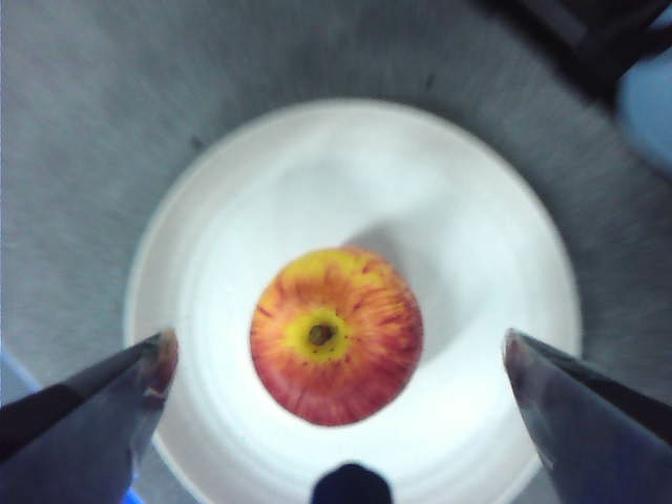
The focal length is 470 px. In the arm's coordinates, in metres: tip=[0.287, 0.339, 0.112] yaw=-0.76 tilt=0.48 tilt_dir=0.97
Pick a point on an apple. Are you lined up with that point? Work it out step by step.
Apple: at (336, 335)
Going straight down, the gripper lands at: (350, 334)
Gap right in the image ≈ -0.005 m
Gap up in the image ≈ -0.001 m
Image right, in the arm's axes = (cos(yaw), sin(yaw)) = (cos(-0.76), sin(-0.76)) = (0.725, -0.689)
Image up, in the arm's axes = (-sin(yaw), cos(yaw)) = (0.689, 0.725)
Move = gap right * image right + gap up * image up = -0.005 * (0.725, -0.689) + (-0.001) * (0.689, 0.725) = (-0.004, 0.003) m
New position = tip + move = (0.287, 0.339) + (-0.004, 0.003) = (0.283, 0.342) m
Length of the move = sqrt((-0.004)^2 + 0.003^2) = 0.005 m
Lined up (within 0.02 m)? 0.005 < 0.02, so yes
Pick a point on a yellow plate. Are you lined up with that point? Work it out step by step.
Yellow plate: at (232, 210)
Going straight down, the gripper lands at: (350, 334)
Gap right in the image ≈ -0.065 m
Gap up in the image ≈ 0.057 m
Image right, in the arm's axes = (cos(yaw), sin(yaw)) = (cos(-0.76), sin(-0.76)) = (0.725, -0.689)
Image up, in the arm's axes = (-sin(yaw), cos(yaw)) = (0.689, 0.725)
Move = gap right * image right + gap up * image up = -0.065 * (0.725, -0.689) + 0.057 * (0.689, 0.725) = (-0.008, 0.086) m
New position = tip + move = (0.287, 0.339) + (-0.008, 0.086) = (0.279, 0.425) m
Length of the move = sqrt((-0.008)^2 + 0.086^2) = 0.086 m
Lined up (within 0.02 m)? 0.086 >= 0.02, so no
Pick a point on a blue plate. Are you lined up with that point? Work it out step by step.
Blue plate: at (645, 104)
Going straight down, the gripper lands at: (350, 334)
Gap right in the image ≈ 0.124 m
Gap up in the image ≈ 0.099 m
Image right, in the arm's axes = (cos(yaw), sin(yaw)) = (cos(-0.76), sin(-0.76)) = (0.725, -0.689)
Image up, in the arm's axes = (-sin(yaw), cos(yaw)) = (0.689, 0.725)
Move = gap right * image right + gap up * image up = 0.124 * (0.725, -0.689) + 0.099 * (0.689, 0.725) = (0.158, -0.014) m
New position = tip + move = (0.287, 0.339) + (0.158, -0.014) = (0.445, 0.325) m
Length of the move = sqrt(0.158^2 + (-0.014)^2) = 0.159 m
Lined up (within 0.02 m)? 0.159 >= 0.02, so no
